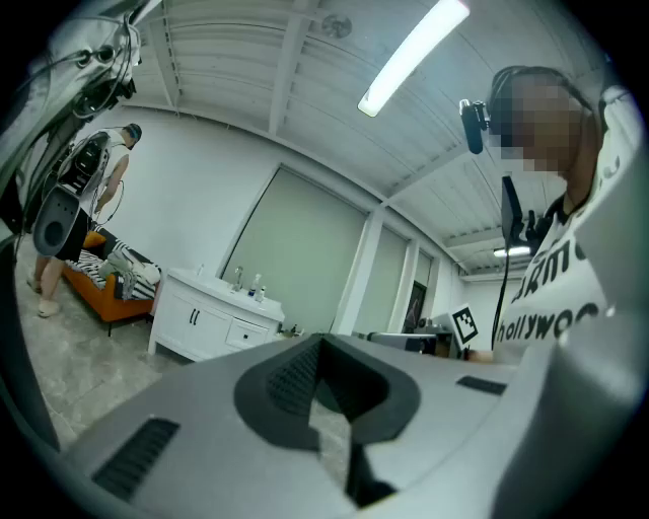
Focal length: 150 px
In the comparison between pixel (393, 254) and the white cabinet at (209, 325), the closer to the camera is the white cabinet at (209, 325).
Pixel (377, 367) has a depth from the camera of 6 cm.
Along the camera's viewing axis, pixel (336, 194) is 219 cm out.
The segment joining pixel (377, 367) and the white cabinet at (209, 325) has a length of 134 cm.
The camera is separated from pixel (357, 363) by 7 cm.
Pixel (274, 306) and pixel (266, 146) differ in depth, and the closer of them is pixel (274, 306).
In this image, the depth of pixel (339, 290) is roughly 206 cm.
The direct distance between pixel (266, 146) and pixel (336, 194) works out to 121 cm.
